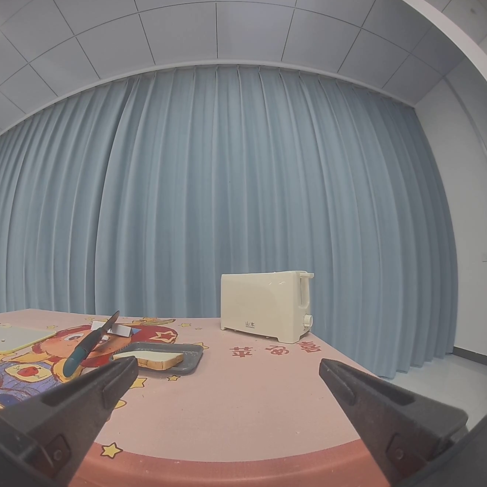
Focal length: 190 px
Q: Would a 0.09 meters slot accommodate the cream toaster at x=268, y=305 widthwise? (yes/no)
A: No
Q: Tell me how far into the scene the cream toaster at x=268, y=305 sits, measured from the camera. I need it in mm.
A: The camera is 429 millimeters from the cream toaster at x=268, y=305.
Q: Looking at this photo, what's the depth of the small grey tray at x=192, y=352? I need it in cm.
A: Approximately 35.3 centimeters.
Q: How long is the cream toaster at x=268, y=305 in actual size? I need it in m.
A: close to 0.234 meters
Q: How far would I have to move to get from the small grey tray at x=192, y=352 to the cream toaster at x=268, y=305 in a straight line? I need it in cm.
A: Looks like 19.6 centimeters.
